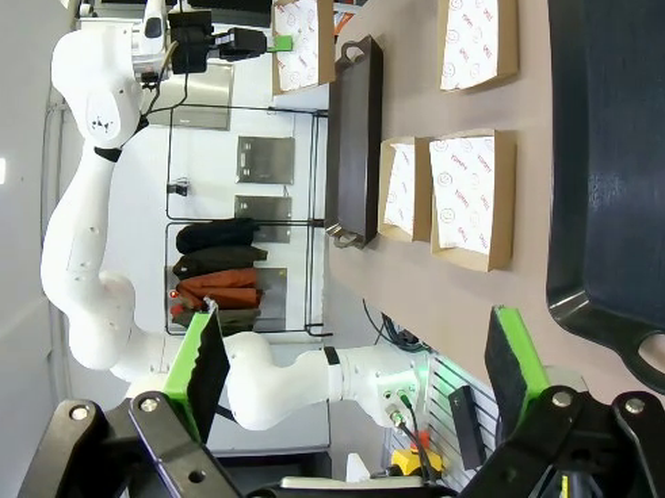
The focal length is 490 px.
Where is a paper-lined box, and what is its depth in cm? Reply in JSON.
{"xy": [473, 160], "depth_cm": 51.6}
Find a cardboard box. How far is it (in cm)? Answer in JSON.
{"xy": [497, 257], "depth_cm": 47.9}
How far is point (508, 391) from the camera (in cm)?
10.7
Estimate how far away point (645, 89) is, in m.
0.312
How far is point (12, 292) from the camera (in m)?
2.720
